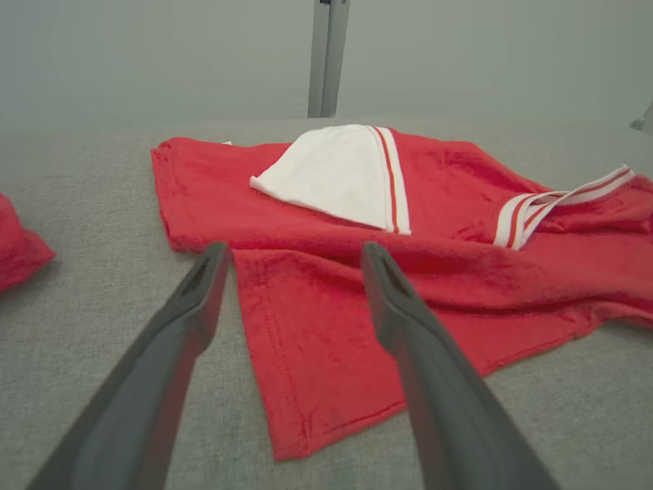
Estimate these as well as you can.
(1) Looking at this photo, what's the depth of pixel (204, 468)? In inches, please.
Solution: About 5.5 inches from the camera.
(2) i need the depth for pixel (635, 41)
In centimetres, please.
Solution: Its depth is about 84.2 centimetres.
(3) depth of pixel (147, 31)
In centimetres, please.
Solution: Approximately 55.5 centimetres.
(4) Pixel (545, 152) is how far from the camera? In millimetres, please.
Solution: It's about 396 millimetres away.
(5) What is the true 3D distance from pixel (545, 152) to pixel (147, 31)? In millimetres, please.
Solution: That's roughly 661 millimetres.
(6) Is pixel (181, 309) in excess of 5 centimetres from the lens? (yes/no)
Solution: Yes
